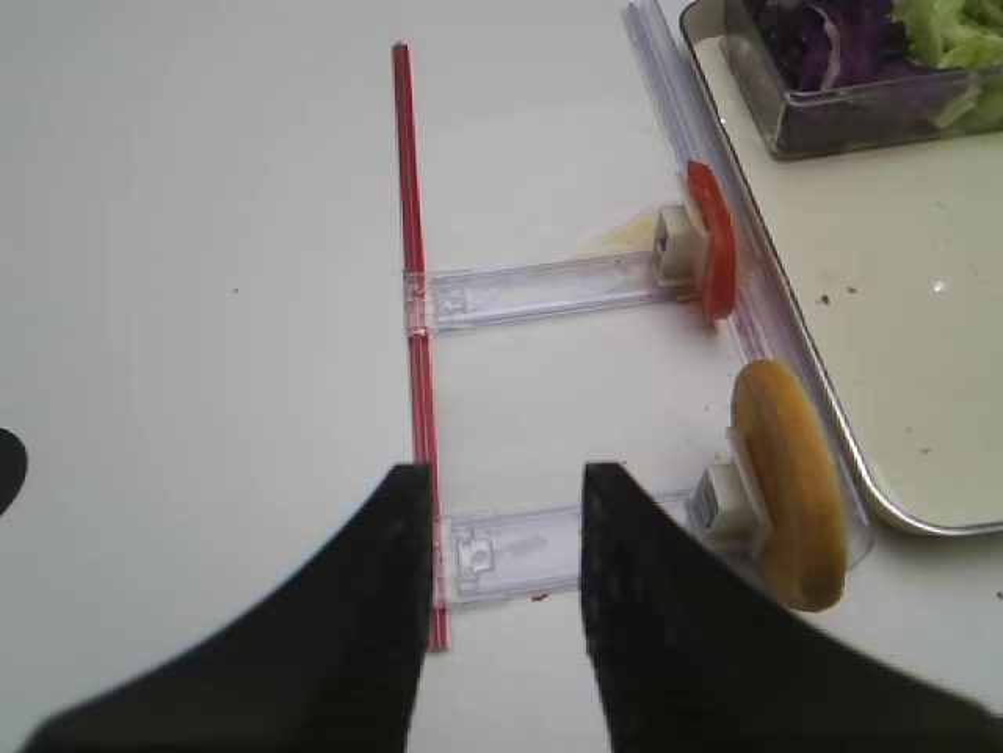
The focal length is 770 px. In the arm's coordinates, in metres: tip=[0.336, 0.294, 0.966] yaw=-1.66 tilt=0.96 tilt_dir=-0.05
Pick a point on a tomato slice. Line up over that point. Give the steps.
Tomato slice: at (718, 286)
Going straight down, the gripper lands at: (536, 714)
Offset right in the picture ≈ 0.089 m
Offset up in the picture ≈ 0.169 m
Picture right, in the arm's axes = (cos(yaw), sin(yaw)) = (cos(-1.66), sin(-1.66)) = (-0.089, -0.996)
Picture up, in the arm's axes = (-sin(yaw), cos(yaw)) = (0.996, -0.089)
Move = offset right * picture right + offset up * picture up = 0.089 * (-0.089, -0.996) + 0.169 * (0.996, -0.089) = (0.160, -0.104) m
Target = tip + move = (0.336, 0.294) + (0.160, -0.104) = (0.496, 0.190) m
Distance to move = sqrt(0.160^2 + (-0.104)^2) = 0.191 m
Lined up before moving (within 0.02 m)? 0.191 >= 0.02, so no
